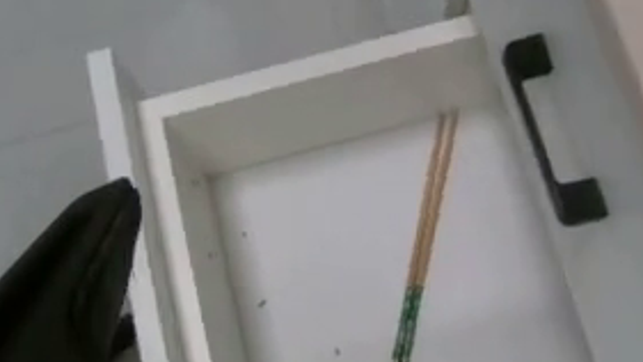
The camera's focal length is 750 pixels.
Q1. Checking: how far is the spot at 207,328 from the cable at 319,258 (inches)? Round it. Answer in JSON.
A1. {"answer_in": null}

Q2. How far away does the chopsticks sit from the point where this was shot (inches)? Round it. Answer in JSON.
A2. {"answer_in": 26}

